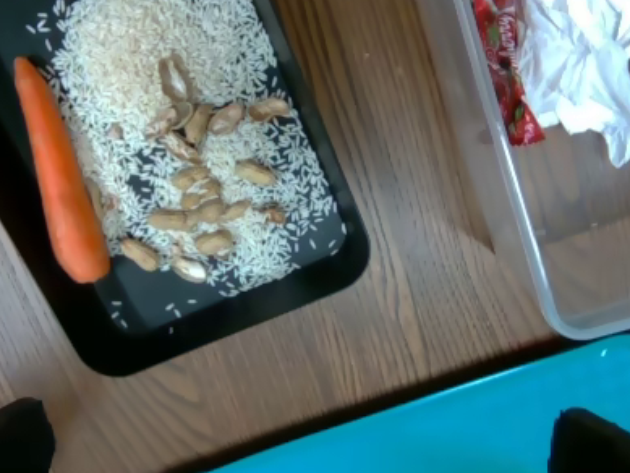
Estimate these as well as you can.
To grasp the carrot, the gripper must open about 2.3 centimetres.
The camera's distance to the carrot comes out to 30.9 centimetres.
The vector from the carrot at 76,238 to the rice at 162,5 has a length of 14.3 centimetres.
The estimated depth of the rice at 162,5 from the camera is 29.7 centimetres.
